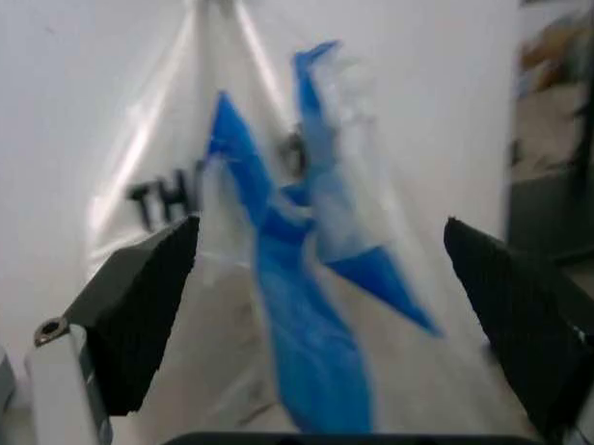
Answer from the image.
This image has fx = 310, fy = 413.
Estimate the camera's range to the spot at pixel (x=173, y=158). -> 0.263 m
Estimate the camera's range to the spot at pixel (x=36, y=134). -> 0.233 m
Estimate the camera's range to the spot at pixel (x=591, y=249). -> 0.793 m
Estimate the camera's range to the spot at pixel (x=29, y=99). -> 0.228 m
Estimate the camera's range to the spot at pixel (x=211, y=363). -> 0.325 m
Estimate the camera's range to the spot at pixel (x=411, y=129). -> 0.417 m
